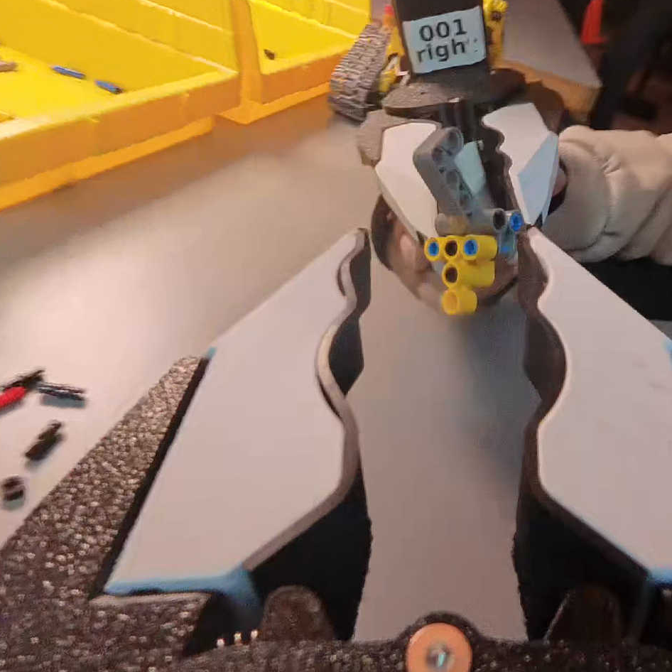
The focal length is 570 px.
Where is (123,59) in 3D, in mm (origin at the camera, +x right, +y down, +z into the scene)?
(-159, -221, 484)

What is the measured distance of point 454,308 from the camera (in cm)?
17.1

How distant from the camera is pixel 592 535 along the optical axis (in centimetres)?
6.4

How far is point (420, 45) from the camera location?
0.925 ft

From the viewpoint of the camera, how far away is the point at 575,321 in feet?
0.314

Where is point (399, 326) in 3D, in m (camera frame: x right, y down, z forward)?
(0.040, -0.007, 0.325)

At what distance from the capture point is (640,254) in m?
0.364

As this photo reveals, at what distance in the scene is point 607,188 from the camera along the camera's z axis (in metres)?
0.334

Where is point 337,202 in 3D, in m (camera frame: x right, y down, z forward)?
(0.006, -0.100, 0.424)

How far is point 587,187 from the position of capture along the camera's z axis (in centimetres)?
33.1

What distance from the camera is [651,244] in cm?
35.4

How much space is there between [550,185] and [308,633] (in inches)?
6.90

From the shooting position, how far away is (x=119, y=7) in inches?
18.24
